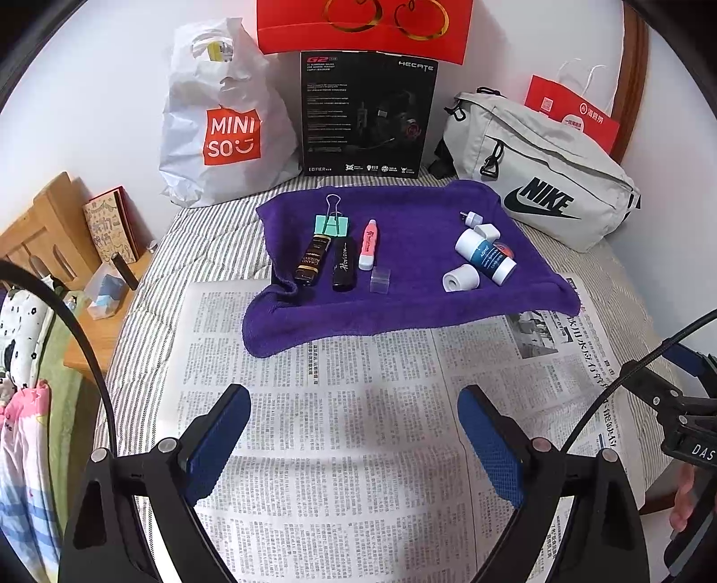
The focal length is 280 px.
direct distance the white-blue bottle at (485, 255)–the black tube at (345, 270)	16.6 cm
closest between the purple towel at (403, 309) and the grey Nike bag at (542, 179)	the purple towel
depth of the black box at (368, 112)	35.4 cm
